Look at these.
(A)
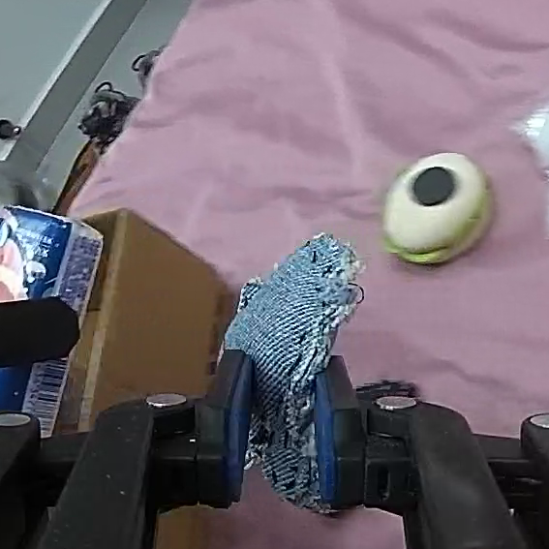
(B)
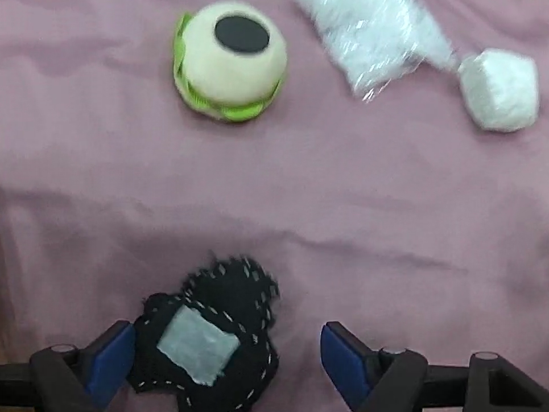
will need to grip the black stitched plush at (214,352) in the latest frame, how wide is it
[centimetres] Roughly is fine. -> 6
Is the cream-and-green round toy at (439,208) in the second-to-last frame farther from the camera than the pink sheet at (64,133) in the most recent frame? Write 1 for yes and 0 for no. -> 1
